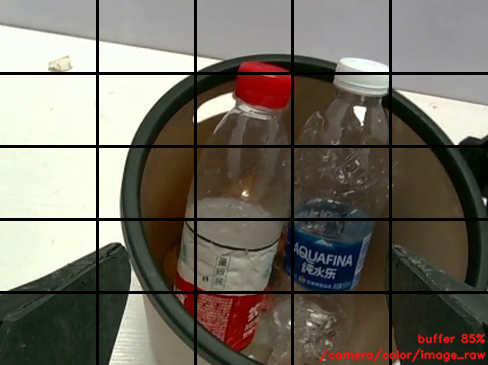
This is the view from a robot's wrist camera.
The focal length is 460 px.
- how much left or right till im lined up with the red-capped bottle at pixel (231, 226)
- Left 1.9 centimetres
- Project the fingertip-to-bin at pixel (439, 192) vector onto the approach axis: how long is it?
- 10.5 centimetres
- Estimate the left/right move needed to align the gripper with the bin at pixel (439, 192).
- Right 10.9 centimetres
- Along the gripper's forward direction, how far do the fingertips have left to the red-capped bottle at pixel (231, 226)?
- 7.9 centimetres
